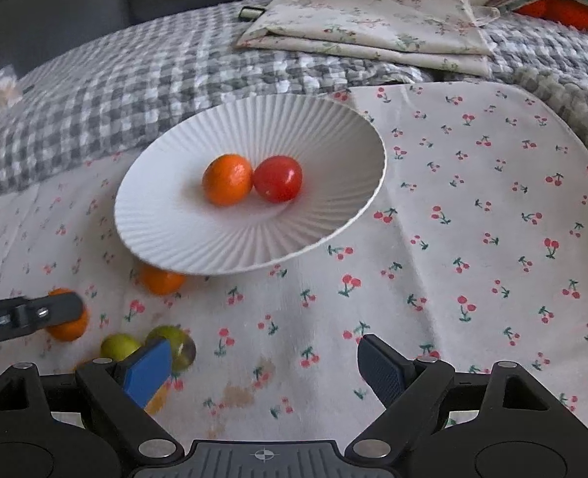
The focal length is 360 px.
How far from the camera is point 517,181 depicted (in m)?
0.259

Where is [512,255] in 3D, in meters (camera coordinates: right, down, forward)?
(0.154, 0.010, 0.224)

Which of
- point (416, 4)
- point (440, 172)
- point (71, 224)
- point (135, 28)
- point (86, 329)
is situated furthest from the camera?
point (135, 28)

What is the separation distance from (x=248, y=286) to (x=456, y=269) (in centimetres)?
14.1

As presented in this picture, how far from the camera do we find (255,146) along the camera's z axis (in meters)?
0.330

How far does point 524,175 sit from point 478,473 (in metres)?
0.284

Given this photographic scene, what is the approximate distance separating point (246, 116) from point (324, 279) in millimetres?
186

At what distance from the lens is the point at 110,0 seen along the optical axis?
27.01 inches

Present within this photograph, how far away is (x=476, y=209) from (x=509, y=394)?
208 millimetres

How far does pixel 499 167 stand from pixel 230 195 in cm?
22.7

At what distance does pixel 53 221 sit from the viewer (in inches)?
13.30

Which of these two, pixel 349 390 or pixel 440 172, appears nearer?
pixel 349 390

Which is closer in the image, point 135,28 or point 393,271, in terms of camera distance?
point 393,271

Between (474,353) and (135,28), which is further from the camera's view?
(135,28)

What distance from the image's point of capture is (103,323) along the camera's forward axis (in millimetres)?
241

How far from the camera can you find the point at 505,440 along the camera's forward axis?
53 mm

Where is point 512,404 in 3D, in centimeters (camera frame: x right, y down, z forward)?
(5.7, 4.1, 7.5)

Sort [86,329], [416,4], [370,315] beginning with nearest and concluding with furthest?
[370,315]
[86,329]
[416,4]

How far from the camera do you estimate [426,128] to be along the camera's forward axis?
32.8 cm

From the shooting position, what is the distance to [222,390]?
19.8 centimetres

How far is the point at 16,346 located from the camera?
0.237 meters

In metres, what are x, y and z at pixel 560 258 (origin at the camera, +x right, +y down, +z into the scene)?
(0.191, 0.011, 0.210)

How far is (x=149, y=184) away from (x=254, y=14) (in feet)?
1.347
